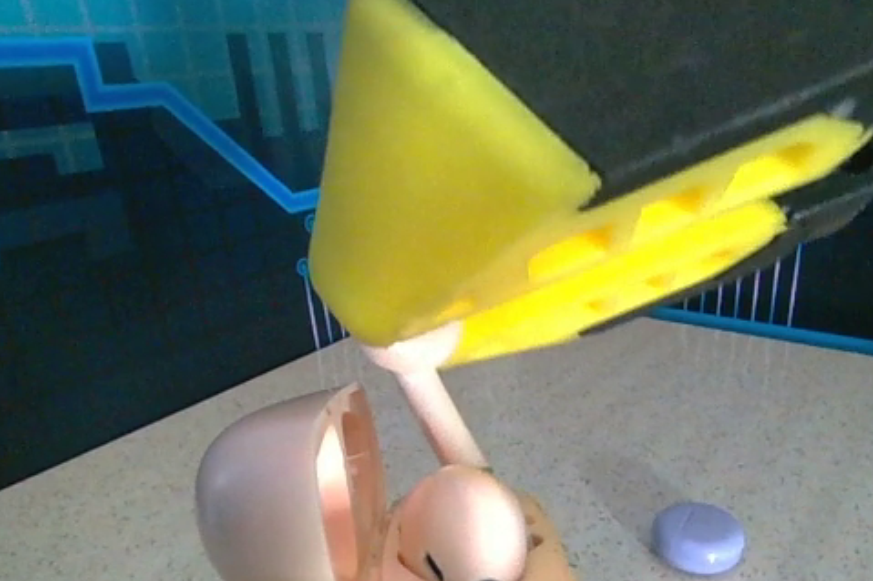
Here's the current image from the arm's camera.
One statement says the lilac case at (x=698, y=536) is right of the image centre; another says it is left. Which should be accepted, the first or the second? the first
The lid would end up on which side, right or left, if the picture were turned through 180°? right
